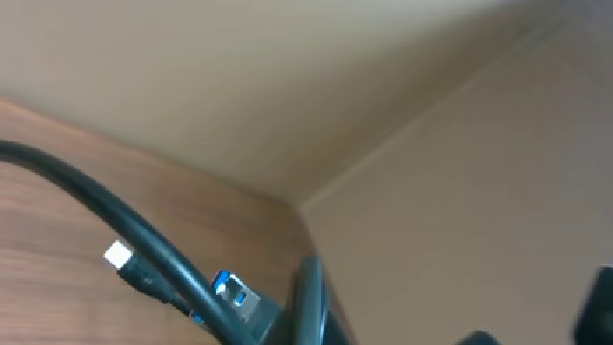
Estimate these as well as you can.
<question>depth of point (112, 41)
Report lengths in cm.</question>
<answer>60.8</answer>
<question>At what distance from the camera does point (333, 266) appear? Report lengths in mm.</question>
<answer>1027</answer>
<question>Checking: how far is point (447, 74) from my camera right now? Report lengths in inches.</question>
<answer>36.8</answer>
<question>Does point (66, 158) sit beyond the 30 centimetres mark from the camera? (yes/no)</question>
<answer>yes</answer>
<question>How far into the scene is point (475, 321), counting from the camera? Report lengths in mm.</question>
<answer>820</answer>
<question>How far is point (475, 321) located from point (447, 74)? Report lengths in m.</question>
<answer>0.490</answer>
